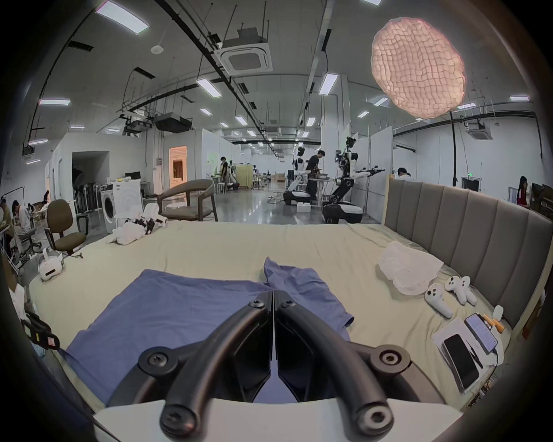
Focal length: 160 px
Query: Tell me the distance from the viewpoint to the spot at (x=313, y=287). Report lengths in centimeters. Roughly is fine. Answer in JSON.
Result: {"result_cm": 44}
Query: Please tell me the depth of the spot at (x=248, y=262) as seen from the camera. Report lengths in centimeters. Roughly is fine. Answer in JSON.
Result: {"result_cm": 60}
Query: How far apart are the spot at (x=352, y=231) and the spot at (x=238, y=206) in real space, point to point? Report lengths in centimeters. Roughly is fine. Answer in JSON.
Result: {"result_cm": 370}
Query: How far back from the lens is the spot at (x=235, y=223)? Report lengths in centimeters. Roughly is fine. Answer in JSON.
Result: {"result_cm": 108}
